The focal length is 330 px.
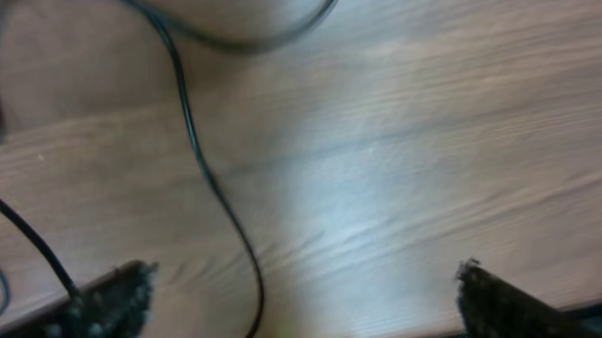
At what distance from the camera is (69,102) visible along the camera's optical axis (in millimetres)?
252

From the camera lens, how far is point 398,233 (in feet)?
1.083

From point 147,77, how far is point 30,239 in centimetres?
20.2

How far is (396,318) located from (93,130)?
0.373 metres

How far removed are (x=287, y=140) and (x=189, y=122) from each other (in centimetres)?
8.0

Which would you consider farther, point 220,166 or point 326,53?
point 220,166

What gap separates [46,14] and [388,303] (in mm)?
408

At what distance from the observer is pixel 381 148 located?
28.4cm

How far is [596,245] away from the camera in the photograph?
1.162 ft

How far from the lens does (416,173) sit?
0.976ft

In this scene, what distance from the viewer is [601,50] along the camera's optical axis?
0.831 ft

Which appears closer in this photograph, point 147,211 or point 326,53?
point 326,53

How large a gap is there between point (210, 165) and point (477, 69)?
0.233 m

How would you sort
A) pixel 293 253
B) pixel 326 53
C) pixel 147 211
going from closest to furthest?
1. pixel 326 53
2. pixel 147 211
3. pixel 293 253

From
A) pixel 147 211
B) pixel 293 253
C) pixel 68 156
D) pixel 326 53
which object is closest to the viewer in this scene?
pixel 326 53

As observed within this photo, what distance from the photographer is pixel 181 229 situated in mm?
313

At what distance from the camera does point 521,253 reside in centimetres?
35.4

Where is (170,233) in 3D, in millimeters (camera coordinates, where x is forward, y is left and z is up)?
(315, 124, -61)

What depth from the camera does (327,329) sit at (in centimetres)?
39.4

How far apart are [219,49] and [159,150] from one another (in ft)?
0.324

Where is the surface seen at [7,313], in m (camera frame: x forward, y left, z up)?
(0.353, 0.309, -0.152)

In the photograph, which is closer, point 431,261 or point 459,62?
point 459,62

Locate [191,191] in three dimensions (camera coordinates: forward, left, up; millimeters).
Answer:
(294, 97, -20)
